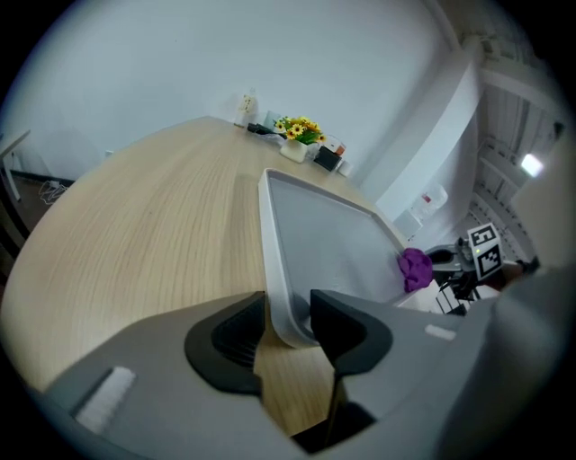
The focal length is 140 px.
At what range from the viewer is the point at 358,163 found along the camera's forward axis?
3.284ft

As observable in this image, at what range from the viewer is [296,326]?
86mm

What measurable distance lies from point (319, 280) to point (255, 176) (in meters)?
0.23

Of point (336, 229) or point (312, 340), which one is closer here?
point (312, 340)

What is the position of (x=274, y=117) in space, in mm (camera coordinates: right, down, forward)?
(-74, -601, 614)

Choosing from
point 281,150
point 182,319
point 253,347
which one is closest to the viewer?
point 182,319

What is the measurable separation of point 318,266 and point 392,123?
1.35 meters

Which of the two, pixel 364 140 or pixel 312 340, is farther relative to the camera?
pixel 364 140

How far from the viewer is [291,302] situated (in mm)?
96

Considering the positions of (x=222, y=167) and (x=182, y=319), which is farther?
(x=222, y=167)

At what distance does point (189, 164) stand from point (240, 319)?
9.82 inches

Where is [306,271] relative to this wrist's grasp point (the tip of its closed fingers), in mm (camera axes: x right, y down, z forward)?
(11, -9, 24)

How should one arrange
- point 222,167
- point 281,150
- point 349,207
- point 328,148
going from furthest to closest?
1. point 328,148
2. point 281,150
3. point 349,207
4. point 222,167

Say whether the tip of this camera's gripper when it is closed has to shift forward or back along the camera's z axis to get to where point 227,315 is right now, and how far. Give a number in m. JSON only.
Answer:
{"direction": "back", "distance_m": 0.052}

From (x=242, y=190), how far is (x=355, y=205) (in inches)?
11.96

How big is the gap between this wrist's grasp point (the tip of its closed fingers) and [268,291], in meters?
0.03

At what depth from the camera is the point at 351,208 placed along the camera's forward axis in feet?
1.17

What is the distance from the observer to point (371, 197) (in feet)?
3.56

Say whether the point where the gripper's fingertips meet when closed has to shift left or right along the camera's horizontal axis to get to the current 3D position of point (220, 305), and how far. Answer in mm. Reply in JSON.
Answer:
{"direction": "left", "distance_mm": 47}

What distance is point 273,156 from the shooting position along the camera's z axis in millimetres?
422

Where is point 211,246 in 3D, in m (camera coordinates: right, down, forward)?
(-0.073, 0.018, 0.121)

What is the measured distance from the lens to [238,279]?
11.2 cm

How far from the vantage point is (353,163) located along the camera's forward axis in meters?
1.00

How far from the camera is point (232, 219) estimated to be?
0.16m

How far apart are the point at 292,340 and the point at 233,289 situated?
0.208 feet

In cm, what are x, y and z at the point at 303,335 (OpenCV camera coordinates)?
(1.2, 7.8, 8.3)

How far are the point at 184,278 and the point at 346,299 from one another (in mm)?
120
